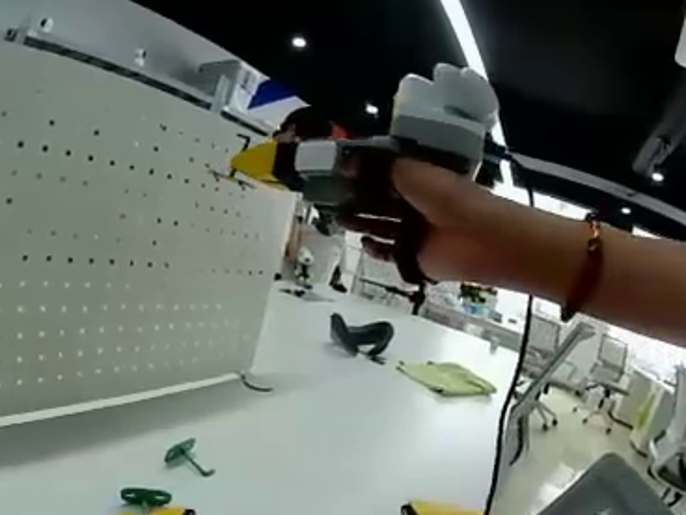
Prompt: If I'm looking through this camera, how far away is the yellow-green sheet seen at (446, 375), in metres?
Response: around 0.948 m

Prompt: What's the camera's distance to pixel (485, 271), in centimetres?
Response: around 22.4 cm

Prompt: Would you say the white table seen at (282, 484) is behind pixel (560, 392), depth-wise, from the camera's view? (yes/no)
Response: no

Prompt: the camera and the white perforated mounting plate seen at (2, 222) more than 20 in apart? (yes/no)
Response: no

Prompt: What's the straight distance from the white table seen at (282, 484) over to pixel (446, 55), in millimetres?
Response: around 3661 mm

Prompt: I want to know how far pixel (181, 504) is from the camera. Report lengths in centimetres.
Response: around 27.4 cm

